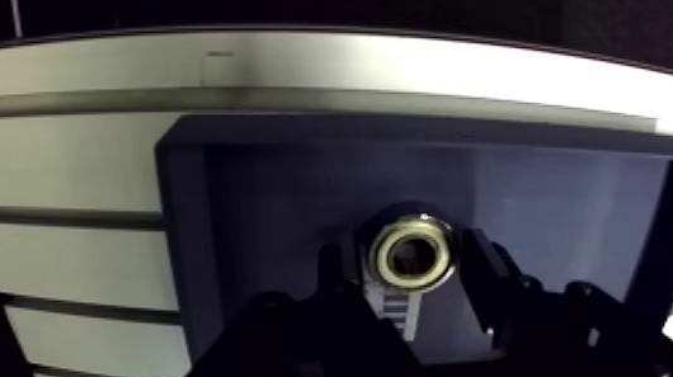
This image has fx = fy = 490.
Q: Determine whether the point at column 403, row 121 is positioned farther from the camera than the point at column 3, row 220.
(1) Yes (2) No
A: 2
Q: Quick one: depth of the point at column 60, row 250?
(1) 7.5 in (2) 12.4 in (3) 20.5 in
A: 1
Q: Depth reading at the matte dark rectangular tray at pixel column 249, row 174?
(1) 11.4 in (2) 6.7 in (3) 32.5 in (4) 19.2 in
A: 2
Q: Compare the depth of the point at column 633, row 259 and the point at column 617, row 132; which is closer to the camera?
(1) the point at column 633, row 259 (2) the point at column 617, row 132
A: 2
Q: What is the depth value of the point at column 278, row 222?
(1) 15.3 in (2) 33.3 in (3) 7.1 in
A: 3
Q: Depth reading at the point at column 8, row 161?
(1) 3.3 in (2) 6.8 in
A: 2
